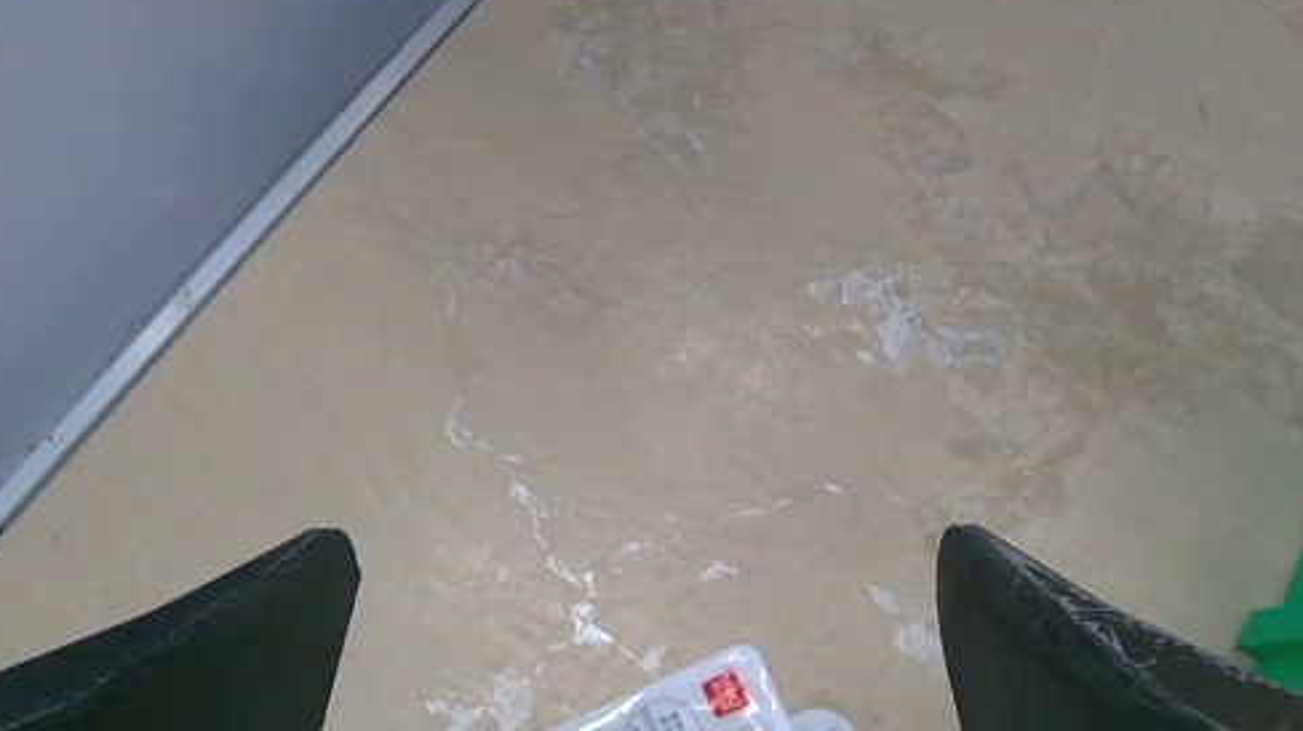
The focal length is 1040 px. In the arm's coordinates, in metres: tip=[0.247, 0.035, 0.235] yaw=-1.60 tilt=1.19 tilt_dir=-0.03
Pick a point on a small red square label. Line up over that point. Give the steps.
Small red square label: pixel (724, 689)
Spot straight below the gripper: (654, 678)
Gap right in the picture ~ 0.023 m
Gap up in the picture ~ -0.004 m
Picture right, in the arm's axes = (cos(yaw), sin(yaw)) = (cos(-1.60), sin(-1.60)) = (-0.029, -1.000)
Picture up, in the arm's axes = (-sin(yaw), cos(yaw)) = (1.000, -0.029)
Move = gap right * picture right + gap up * picture up = 0.023 * (-0.029, -1.000) + (-0.004) * (1.000, -0.029) = (-0.005, -0.023) m
Goal = tip + move = (0.247, 0.035) + (-0.005, -0.023) = (0.242, 0.012) m
Distance to move = sqrt((-0.005)**2 + (-0.023)**2) = 0.024 m
Lined up before the move (within 0.02 m)? 0.024 >= 0.02, so no
